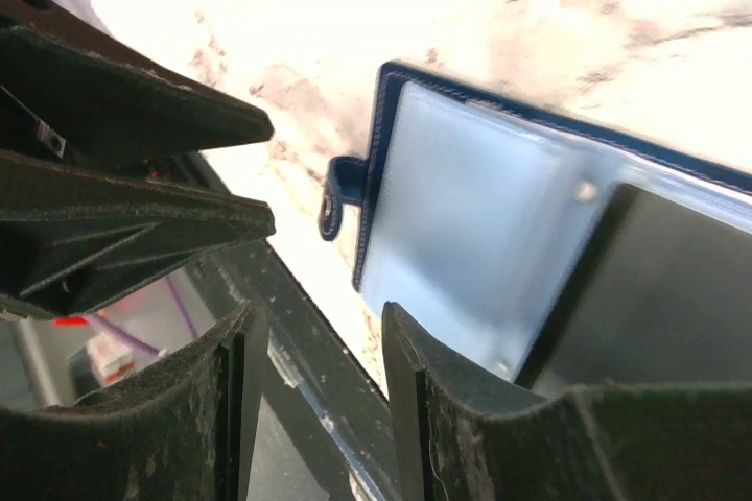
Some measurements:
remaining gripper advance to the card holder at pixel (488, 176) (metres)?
around 0.021 m
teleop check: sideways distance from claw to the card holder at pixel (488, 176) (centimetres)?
right 4.9 cm
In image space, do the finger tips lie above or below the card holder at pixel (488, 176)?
below
